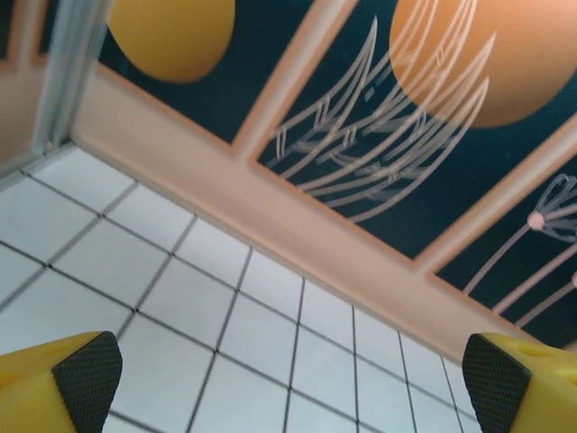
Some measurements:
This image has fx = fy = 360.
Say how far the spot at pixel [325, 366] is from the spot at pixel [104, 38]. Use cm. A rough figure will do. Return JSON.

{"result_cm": 52}

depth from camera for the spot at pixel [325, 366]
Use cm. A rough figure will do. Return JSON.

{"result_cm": 47}

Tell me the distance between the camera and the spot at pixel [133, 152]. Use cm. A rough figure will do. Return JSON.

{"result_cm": 55}

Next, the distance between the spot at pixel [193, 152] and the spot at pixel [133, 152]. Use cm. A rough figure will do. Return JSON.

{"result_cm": 10}

